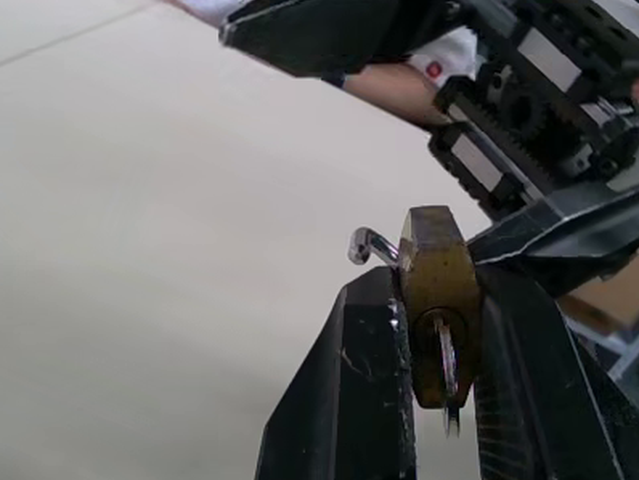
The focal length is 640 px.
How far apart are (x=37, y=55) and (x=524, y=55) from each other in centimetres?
34.7

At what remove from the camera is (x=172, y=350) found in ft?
0.842

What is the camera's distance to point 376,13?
0.502 feet

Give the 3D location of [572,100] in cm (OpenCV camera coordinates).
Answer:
(6.3, -3.5, 15.0)

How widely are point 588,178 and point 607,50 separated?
0.105 ft

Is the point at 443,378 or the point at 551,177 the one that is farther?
the point at 551,177

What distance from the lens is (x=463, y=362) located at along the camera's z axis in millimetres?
87

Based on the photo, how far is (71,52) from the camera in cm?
43.5

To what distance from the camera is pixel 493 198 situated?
0.173 metres

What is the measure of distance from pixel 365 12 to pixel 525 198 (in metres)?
0.063

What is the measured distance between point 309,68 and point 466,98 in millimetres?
49

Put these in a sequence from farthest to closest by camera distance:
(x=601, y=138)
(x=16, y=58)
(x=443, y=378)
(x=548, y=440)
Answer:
(x=16, y=58) → (x=601, y=138) → (x=443, y=378) → (x=548, y=440)

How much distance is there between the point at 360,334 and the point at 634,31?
0.141 m

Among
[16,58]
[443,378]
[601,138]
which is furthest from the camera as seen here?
[16,58]

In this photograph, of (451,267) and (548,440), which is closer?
(548,440)

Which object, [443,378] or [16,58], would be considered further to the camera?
[16,58]

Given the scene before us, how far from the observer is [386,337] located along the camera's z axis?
0.244 ft

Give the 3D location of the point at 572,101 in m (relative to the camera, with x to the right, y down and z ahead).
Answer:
(0.063, -0.034, 0.151)

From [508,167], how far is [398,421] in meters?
0.119

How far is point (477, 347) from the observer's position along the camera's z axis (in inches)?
3.43

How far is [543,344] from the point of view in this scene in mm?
71

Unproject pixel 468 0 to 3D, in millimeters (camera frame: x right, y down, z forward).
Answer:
(39, -63, 161)

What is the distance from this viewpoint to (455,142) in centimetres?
17.8
